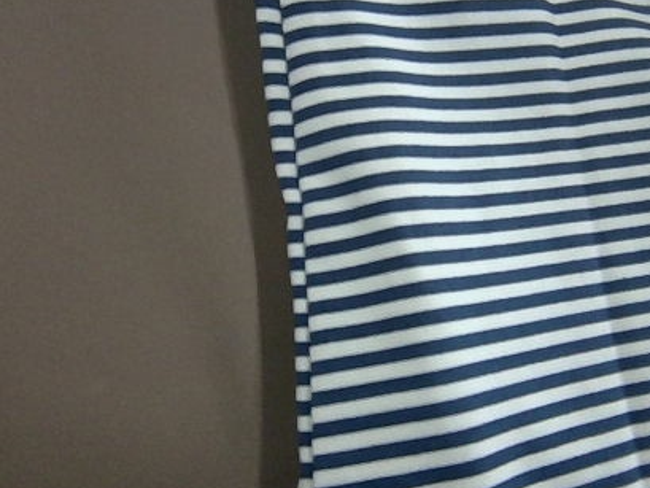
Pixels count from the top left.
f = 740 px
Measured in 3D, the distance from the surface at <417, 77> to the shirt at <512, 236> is 46 millimetres.
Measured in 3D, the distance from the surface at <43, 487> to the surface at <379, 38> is 127 millimetres.
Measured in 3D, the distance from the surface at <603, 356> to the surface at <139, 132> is 126 millimetres.
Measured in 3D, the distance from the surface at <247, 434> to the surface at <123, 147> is 72 millimetres.
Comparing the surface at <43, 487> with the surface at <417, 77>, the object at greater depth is the surface at <417, 77>.
